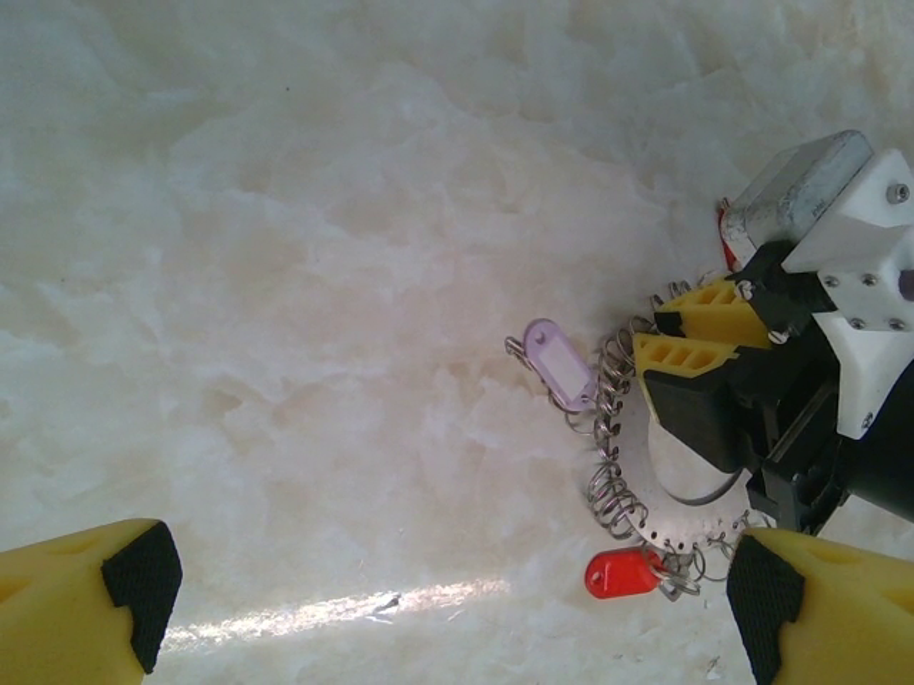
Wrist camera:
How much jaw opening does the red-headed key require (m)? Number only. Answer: 0.025
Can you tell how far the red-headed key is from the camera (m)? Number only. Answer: 0.284
